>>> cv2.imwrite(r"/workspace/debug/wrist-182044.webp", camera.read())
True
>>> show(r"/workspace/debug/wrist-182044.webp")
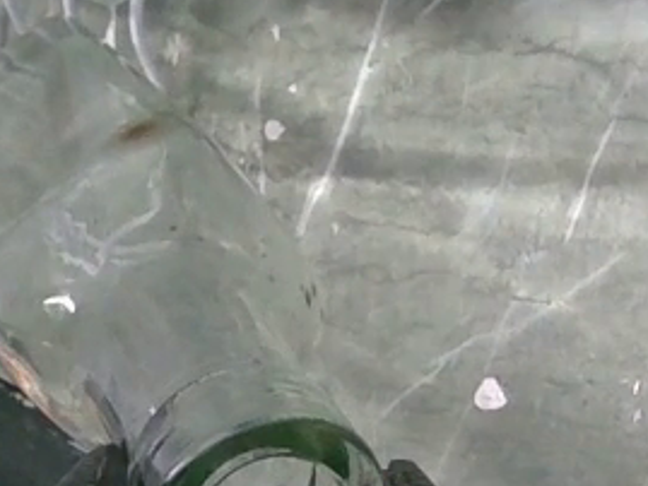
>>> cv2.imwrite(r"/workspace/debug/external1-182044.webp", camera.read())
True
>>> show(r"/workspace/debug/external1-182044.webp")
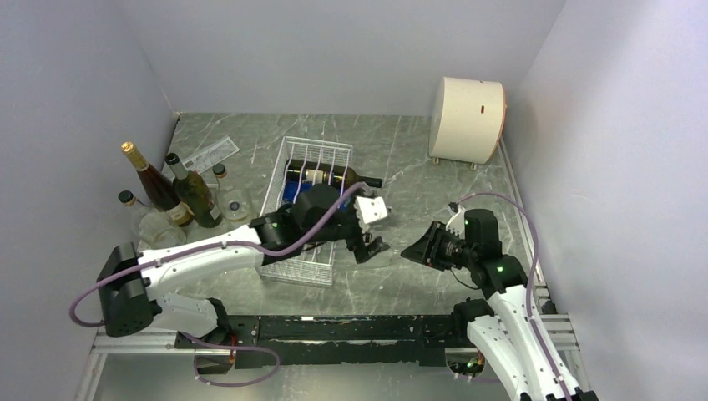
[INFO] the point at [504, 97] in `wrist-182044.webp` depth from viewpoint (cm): 26.6
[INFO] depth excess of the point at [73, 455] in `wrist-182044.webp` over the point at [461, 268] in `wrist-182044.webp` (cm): 15.6
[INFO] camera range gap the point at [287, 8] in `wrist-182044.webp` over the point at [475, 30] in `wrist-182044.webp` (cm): 4.5
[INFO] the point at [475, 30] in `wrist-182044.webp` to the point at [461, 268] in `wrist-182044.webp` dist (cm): 6.2
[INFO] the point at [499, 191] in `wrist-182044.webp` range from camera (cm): 27.1
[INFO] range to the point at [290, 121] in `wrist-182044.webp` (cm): 32.1
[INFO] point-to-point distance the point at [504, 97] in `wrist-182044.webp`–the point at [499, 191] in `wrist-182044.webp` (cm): 2.4
